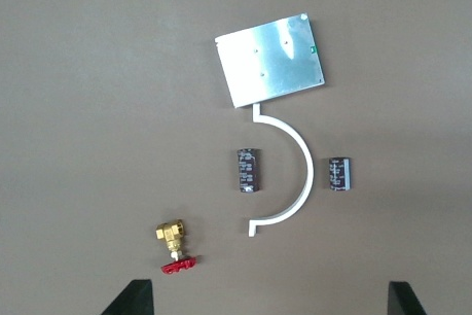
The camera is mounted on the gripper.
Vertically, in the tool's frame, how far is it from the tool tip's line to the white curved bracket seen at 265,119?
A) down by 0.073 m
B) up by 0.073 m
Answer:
B)
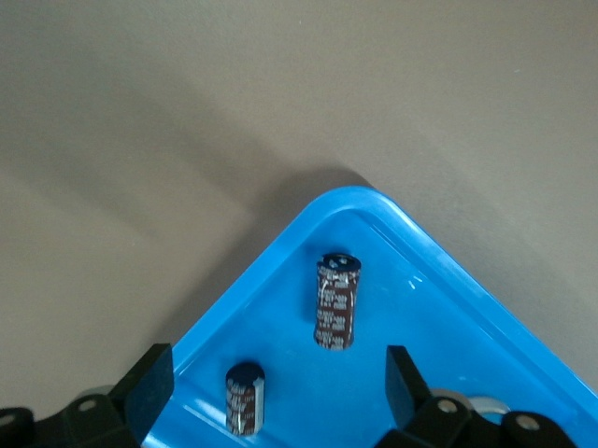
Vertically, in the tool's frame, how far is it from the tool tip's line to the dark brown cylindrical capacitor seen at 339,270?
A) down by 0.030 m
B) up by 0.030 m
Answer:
B)
